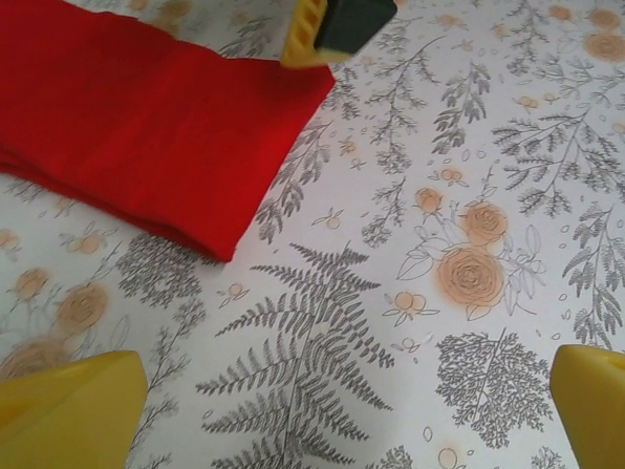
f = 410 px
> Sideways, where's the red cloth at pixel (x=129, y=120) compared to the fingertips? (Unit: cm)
Left: 15.5 centimetres
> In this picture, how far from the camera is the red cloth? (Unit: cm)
29.4 centimetres
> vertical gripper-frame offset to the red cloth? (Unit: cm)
Up: 0.7 centimetres
